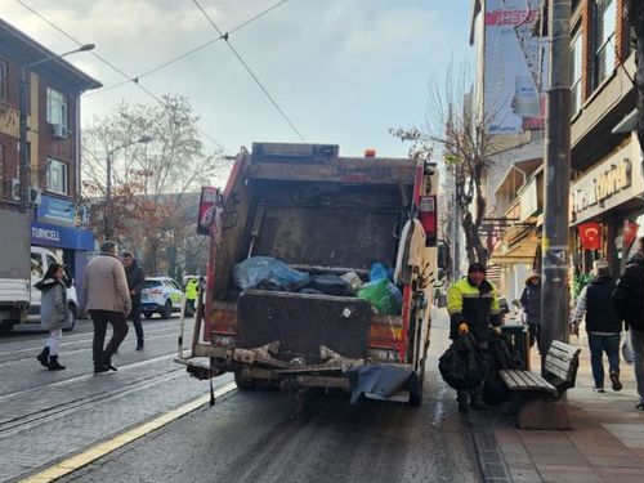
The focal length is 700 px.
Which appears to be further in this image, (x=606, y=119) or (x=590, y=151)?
(x=590, y=151)

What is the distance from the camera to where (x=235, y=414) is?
23.4 feet

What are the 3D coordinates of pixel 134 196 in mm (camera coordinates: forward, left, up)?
(34497, 9166, 2208)

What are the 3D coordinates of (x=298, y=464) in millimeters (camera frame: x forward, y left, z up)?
(5328, 181, -1702)

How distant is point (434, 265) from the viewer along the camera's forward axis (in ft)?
31.5

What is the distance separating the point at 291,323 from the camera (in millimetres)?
6627

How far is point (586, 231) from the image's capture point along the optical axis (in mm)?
16319

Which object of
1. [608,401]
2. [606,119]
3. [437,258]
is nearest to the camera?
[608,401]

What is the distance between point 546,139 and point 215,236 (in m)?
3.80

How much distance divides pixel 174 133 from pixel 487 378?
35.8m

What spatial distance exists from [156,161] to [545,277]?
117ft

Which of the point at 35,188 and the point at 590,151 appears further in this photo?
the point at 35,188

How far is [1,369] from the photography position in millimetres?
10387

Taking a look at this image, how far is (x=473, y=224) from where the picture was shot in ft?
65.4

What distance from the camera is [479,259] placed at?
19150mm

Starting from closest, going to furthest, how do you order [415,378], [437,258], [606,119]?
[415,378] < [437,258] < [606,119]

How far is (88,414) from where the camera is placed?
22.9ft

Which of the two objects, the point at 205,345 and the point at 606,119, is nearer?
the point at 205,345

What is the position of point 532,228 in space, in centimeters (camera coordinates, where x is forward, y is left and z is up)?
(2351, -719, 44)

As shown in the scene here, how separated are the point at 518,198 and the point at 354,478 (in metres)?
23.9

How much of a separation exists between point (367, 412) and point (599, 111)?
9.55m

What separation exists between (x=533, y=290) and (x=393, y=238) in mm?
5673

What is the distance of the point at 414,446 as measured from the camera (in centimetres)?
598
